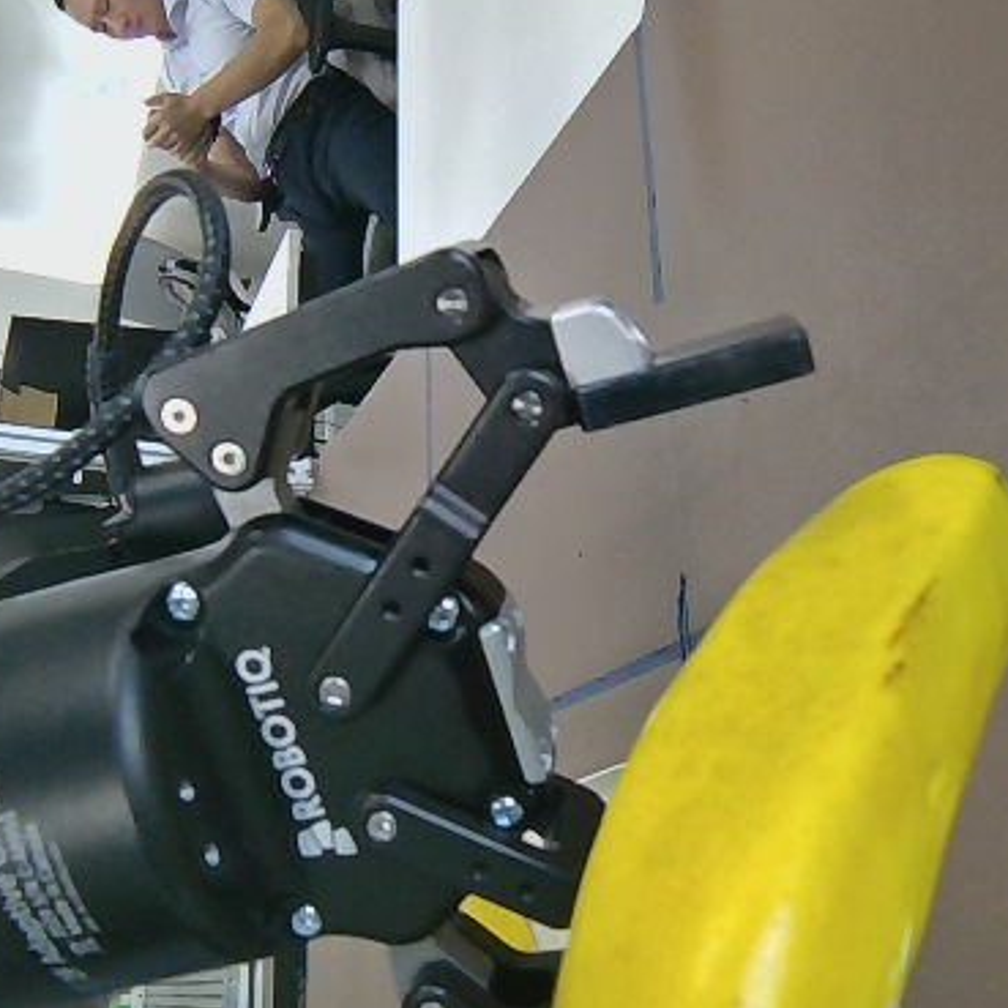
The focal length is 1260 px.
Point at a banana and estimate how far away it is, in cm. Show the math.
Location: (763, 872)
Edges: (613, 804), (931, 895)
Apparent size = sqrt((931 - 613)**2 + (895 - 804)**2) = 331 px
Actual size ~ 3.7 cm
Depth = focal length * actual size / apparent size = 1260 * 3.7 / 331 = 14.1 cm
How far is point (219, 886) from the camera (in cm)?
22.5
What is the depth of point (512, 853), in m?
0.23
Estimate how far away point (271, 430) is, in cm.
21.8
